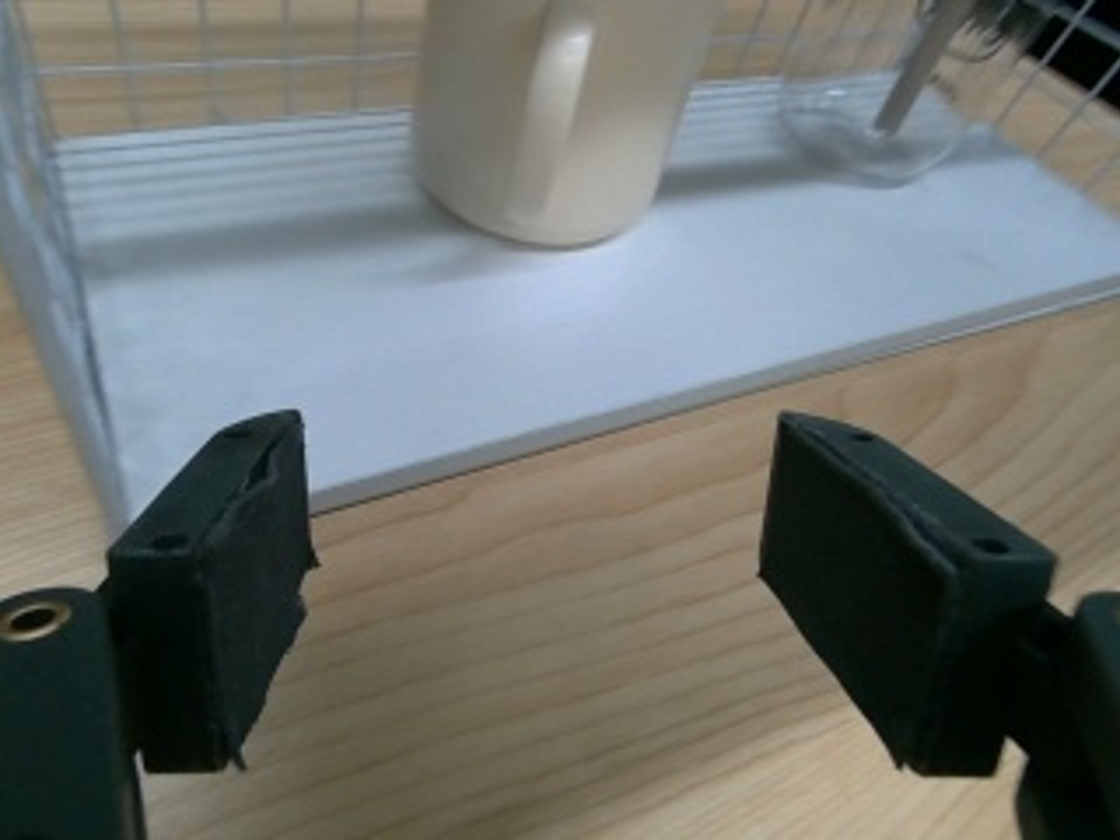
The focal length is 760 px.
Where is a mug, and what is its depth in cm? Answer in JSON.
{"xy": [558, 78], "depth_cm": 16.9}
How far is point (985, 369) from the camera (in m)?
0.265
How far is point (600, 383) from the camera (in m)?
0.210
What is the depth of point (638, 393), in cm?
21.0
